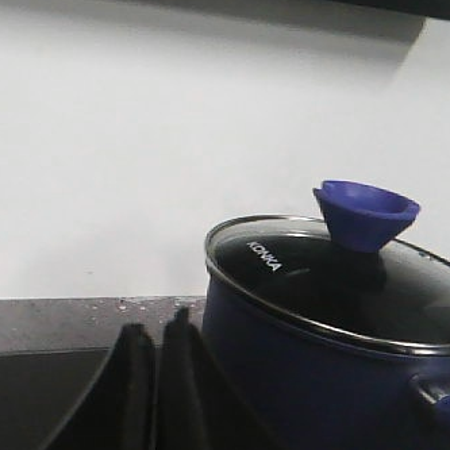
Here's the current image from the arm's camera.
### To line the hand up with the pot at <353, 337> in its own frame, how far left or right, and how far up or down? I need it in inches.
3.6 in to the right, then 4.0 in down.

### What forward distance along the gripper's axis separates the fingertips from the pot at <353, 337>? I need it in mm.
161 mm.

